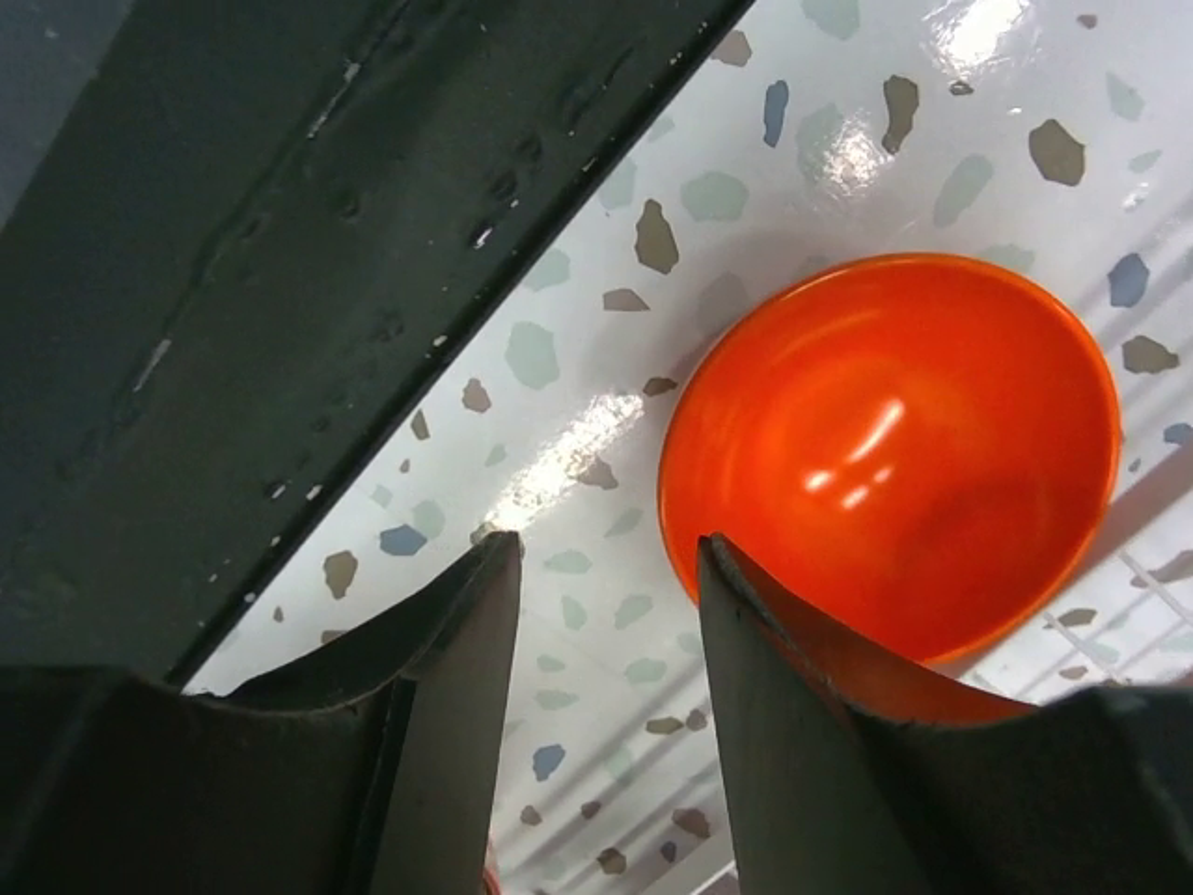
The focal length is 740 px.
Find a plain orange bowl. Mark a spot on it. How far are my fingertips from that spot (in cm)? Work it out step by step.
Where the fingertips would meet: pixel (604, 547), depth ≈ 14.9 cm
Plain orange bowl: pixel (897, 433), depth ≈ 21.1 cm
Forward = object depth − fingertip depth = 21.1 − 14.9 = 6.2 cm
Right of the fingertips ≈ 8.4 cm
Down from the fingertips ≈ -2.5 cm
Total distance = √(forward² + right² + down²) = √(6.2² + 8.4² + (-2.5)²) = 10.7 cm
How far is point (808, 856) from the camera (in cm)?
6.9
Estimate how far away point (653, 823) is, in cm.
29.6
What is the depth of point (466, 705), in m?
0.097
